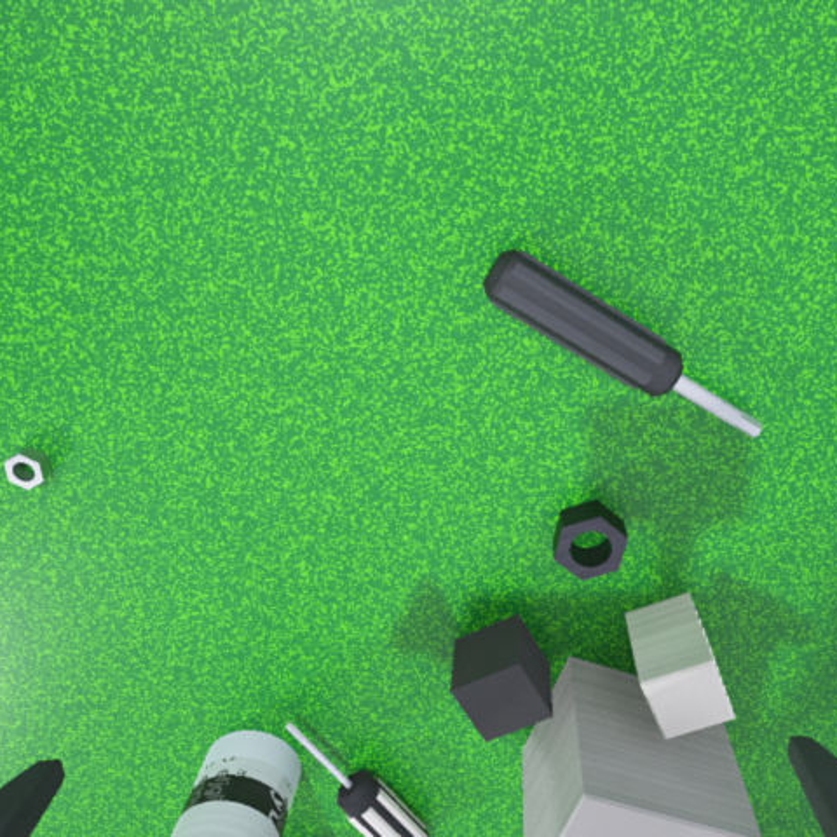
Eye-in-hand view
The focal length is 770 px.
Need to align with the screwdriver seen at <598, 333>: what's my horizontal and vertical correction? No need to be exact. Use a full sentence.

To face the screwdriver seen at <598, 333> head-on, the hand should translate 5 centimetres to the right and 2 centimetres up.

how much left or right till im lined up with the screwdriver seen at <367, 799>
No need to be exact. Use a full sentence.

Lining my fingers up with the screwdriver seen at <367, 799> takes a sideways move of 5 centimetres to the left.

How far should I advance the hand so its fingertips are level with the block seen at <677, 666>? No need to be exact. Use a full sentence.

In the pointing direction, the distance still to close between the jaws and the block seen at <677, 666> is 15 centimetres.

